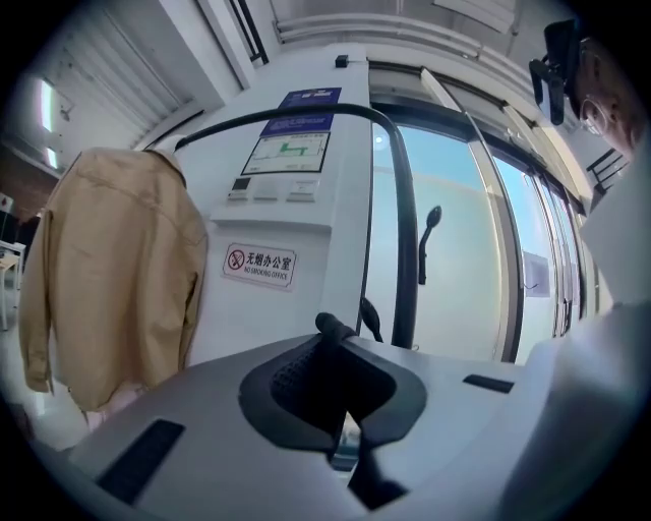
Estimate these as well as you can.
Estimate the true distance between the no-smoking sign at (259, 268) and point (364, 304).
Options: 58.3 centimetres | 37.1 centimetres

37.1 centimetres

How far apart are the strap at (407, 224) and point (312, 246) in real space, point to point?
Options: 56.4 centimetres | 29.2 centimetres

29.2 centimetres

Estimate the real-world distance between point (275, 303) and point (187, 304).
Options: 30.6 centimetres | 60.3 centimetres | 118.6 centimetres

30.6 centimetres

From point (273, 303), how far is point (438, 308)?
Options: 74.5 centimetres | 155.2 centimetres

74.5 centimetres

